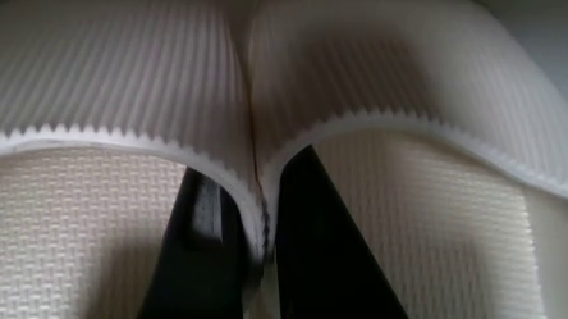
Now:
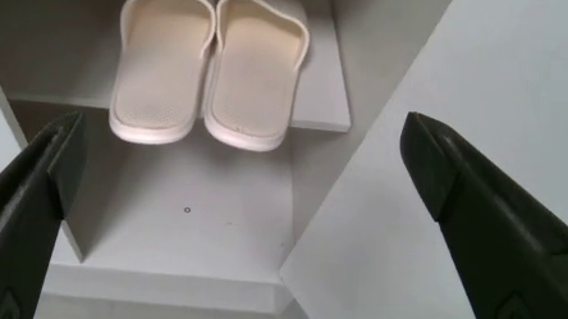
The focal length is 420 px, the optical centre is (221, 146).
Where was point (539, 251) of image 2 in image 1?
on the gripper
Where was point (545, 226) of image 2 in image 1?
on the gripper
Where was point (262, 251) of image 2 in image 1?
out of view
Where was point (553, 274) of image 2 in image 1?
on the gripper
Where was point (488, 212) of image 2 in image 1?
on the gripper
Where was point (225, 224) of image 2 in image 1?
out of view
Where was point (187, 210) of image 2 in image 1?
out of view
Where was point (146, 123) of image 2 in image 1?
out of view
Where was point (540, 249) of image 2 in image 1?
on the gripper
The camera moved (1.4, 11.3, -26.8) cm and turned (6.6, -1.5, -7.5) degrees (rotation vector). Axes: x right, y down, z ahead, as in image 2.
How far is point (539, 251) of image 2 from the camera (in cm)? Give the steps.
Match in image 1: it moves with the camera, so can't triangulate
Depth by eye ~ 7.5 cm
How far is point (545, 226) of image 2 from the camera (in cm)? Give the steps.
Match in image 1: it moves with the camera, so can't triangulate
Depth by eye ~ 7.9 cm
